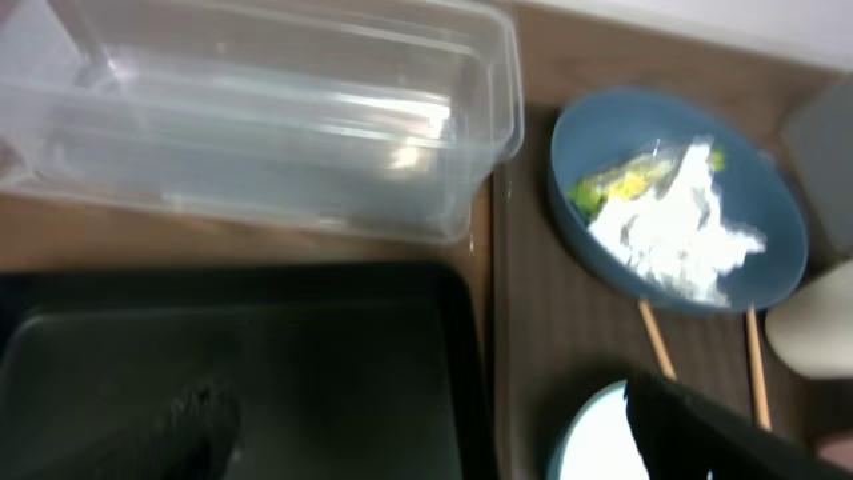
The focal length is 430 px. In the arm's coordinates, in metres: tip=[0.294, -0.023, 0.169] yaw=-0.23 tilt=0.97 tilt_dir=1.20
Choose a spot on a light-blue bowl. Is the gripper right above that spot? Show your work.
Light-blue bowl: pixel (620, 119)
Spot straight below the gripper: (366, 444)
Gap right in the image ≈ 0.195 m
Gap up in the image ≈ 0.257 m
Image right, in the arm's axes = (cos(yaw), sin(yaw)) = (cos(-0.23), sin(-0.23)) = (0.974, -0.228)
Image up, in the arm's axes = (-sin(yaw), cos(yaw)) = (0.228, 0.974)
Move = gap right · image right + gap up · image up = 0.195 · (0.974, -0.228) + 0.257 · (0.228, 0.974) = (0.249, 0.206) m
Goal = tip + move = (0.294, -0.023) + (0.249, 0.206) = (0.543, 0.183) m
Length of the move = √(0.249² + 0.206²) = 0.323 m
Lined up (within 0.02 m)? 0.323 ≥ 0.02, so no
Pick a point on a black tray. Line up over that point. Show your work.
Black tray: pixel (344, 340)
Spot straight below the gripper: (366, 444)
Gap right in the image ≈ -0.019 m
Gap up in the image ≈ 0.058 m
Image right, in the arm's axes = (cos(yaw), sin(yaw)) = (cos(-0.23), sin(-0.23)) = (0.974, -0.228)
Image up, in the arm's axes = (-sin(yaw), cos(yaw)) = (0.228, 0.974)
Move = gap right · image right + gap up · image up = -0.019 · (0.974, -0.228) + 0.058 · (0.228, 0.974) = (-0.005, 0.061) m
Goal = tip + move = (0.294, -0.023) + (-0.005, 0.061) = (0.289, 0.038) m
Length of the move = √((-0.005)² + 0.061²) = 0.061 m
Lined up to begin with (within 0.02 m)? 0.061 ≥ 0.02, so no
